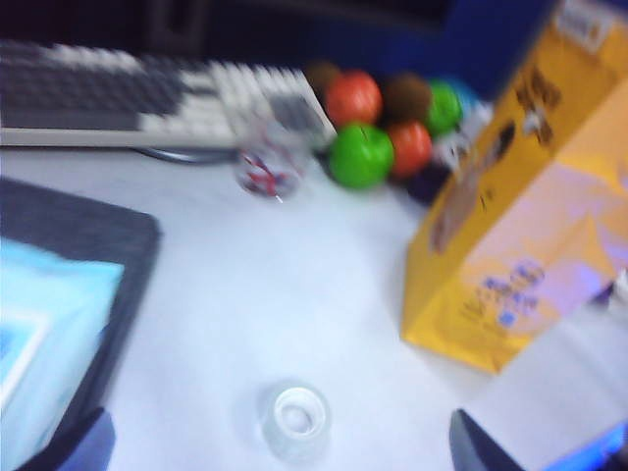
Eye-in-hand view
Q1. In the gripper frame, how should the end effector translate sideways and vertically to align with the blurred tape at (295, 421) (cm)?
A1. left: 1.1 cm; down: 19.1 cm

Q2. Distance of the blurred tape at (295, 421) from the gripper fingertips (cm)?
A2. 24.3 cm

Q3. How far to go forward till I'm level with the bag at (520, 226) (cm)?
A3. 21.1 cm

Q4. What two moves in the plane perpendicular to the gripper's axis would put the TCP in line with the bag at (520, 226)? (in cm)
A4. right: 14.4 cm; down: 6.4 cm

